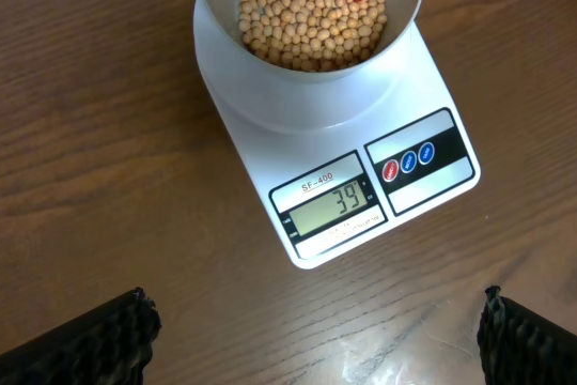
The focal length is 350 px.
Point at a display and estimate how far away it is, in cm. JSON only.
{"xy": [341, 201], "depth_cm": 24.1}
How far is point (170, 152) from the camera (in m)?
0.252
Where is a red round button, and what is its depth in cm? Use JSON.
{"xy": [390, 169], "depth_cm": 24.4}
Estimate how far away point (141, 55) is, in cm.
25.4
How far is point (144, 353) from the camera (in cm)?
9.4
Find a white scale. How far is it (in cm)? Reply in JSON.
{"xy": [353, 143], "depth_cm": 23.9}
